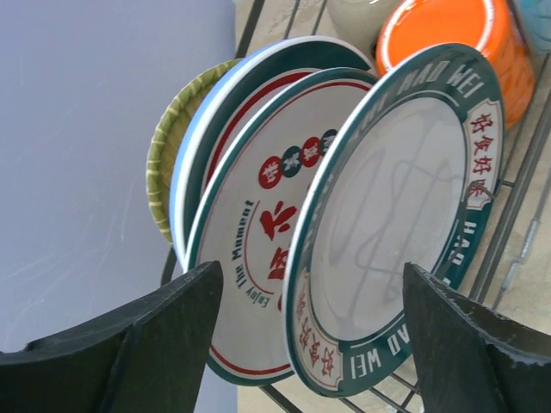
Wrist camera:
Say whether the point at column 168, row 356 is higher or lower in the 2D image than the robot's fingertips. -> In the 2D image, the point at column 168, row 356 appears lower than the robot's fingertips.
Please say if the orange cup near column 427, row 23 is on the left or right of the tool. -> From what I can see, right.
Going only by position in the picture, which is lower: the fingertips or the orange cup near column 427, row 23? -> The fingertips are lower in the picture.
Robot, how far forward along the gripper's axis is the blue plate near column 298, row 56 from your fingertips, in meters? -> The blue plate near column 298, row 56: 0.128 m.
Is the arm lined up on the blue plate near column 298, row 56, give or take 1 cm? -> Nope.
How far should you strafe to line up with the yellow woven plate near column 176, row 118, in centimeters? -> It comes to 9.6 cm left.
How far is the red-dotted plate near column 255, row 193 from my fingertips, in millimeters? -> I estimate 66 mm.
